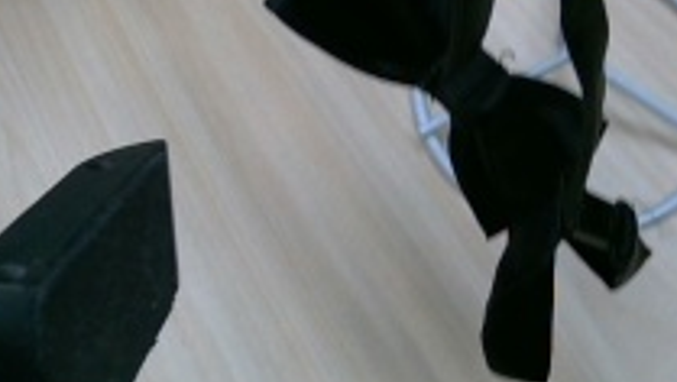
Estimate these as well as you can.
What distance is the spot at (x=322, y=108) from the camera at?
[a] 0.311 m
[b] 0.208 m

[a] 0.311 m

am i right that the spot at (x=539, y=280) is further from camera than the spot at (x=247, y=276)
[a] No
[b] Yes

[a] No

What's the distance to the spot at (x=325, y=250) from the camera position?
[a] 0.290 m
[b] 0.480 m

[a] 0.290 m

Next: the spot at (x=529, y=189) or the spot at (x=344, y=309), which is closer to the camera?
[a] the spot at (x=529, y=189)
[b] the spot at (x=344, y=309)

[a] the spot at (x=529, y=189)

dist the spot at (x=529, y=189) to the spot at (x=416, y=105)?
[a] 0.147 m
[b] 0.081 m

[a] 0.147 m

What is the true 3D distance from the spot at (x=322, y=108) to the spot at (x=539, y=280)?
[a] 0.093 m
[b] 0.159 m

[b] 0.159 m

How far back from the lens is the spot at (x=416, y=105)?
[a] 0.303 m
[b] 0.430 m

[a] 0.303 m

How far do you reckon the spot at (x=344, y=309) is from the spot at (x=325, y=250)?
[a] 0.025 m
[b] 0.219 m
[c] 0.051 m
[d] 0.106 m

[a] 0.025 m

